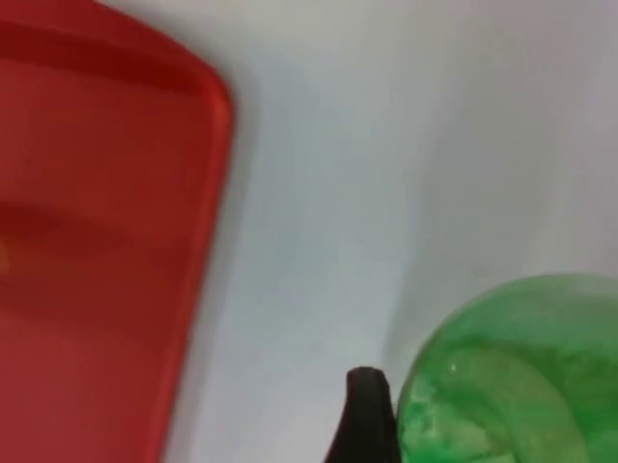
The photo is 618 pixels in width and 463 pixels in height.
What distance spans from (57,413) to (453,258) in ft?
0.776

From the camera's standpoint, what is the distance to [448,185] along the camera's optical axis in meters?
0.306

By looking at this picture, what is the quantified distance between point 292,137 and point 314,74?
36 mm

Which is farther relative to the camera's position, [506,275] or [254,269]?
[254,269]

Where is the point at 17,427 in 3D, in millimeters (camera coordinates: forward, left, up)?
(341, 167, -103)

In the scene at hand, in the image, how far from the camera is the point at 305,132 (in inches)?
12.69

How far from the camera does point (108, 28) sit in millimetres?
319

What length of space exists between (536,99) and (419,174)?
0.068 meters

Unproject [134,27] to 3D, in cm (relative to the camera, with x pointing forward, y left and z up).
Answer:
(31.8, 9.3, 11.9)

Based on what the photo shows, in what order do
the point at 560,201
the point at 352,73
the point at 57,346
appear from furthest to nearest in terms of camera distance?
the point at 57,346 → the point at 352,73 → the point at 560,201

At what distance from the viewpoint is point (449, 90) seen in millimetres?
309

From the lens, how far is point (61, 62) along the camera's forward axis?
0.333 m

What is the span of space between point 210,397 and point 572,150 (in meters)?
0.227

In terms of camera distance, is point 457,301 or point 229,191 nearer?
point 457,301

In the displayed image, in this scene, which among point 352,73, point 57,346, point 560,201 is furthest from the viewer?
point 57,346

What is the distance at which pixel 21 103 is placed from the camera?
0.355 meters

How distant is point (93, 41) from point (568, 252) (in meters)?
0.271

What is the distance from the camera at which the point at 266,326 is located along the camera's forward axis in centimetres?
32.0

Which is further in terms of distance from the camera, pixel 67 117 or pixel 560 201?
pixel 67 117

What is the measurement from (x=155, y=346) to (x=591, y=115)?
10.14 inches

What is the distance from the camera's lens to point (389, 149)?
1.026 ft

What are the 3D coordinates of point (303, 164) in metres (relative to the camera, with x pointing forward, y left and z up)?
(0.322, 0.002, 0.046)

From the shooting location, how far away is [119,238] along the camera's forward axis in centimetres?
33.8
